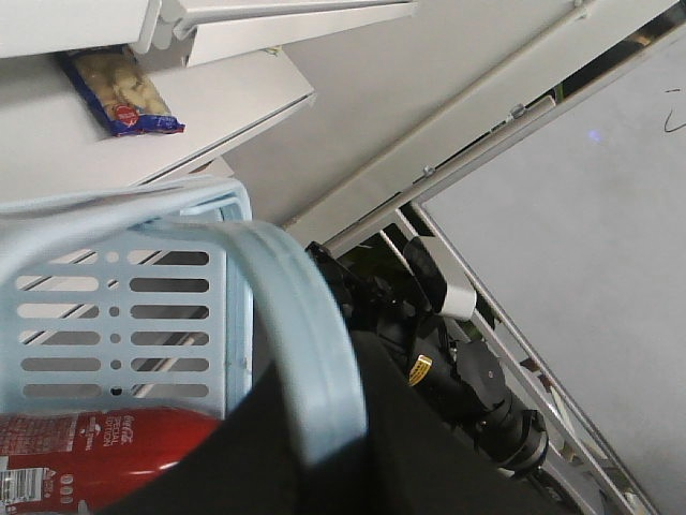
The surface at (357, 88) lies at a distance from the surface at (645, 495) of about 1.079 meters.
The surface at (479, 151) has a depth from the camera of 0.979 meters.
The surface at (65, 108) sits 0.653 meters from the camera.
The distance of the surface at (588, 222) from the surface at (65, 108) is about 0.849 meters.
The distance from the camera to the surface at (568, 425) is 1.093 meters.
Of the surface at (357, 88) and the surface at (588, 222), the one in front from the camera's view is the surface at (588, 222).
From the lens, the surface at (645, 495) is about 1.084 meters away.
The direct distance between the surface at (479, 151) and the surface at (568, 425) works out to 0.597 meters.
